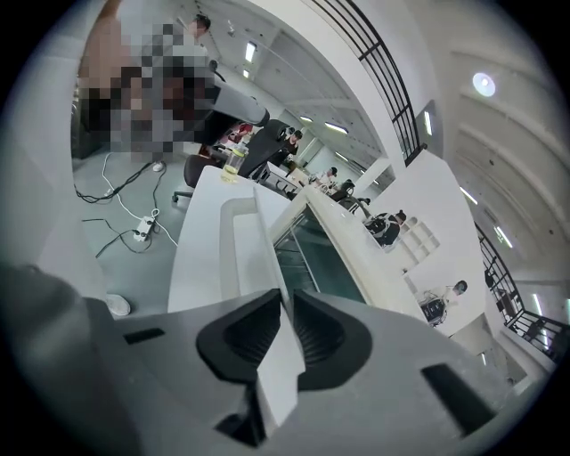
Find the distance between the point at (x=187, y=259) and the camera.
10.7 inches
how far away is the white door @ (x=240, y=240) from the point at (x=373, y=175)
141.5 inches
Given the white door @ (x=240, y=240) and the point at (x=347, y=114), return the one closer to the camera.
The white door @ (x=240, y=240)
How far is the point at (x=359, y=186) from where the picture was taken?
122.3 inches
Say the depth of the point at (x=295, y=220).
10.8 inches
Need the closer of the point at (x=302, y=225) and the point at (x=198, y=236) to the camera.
The point at (x=302, y=225)
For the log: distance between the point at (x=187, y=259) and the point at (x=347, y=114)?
166.7 inches
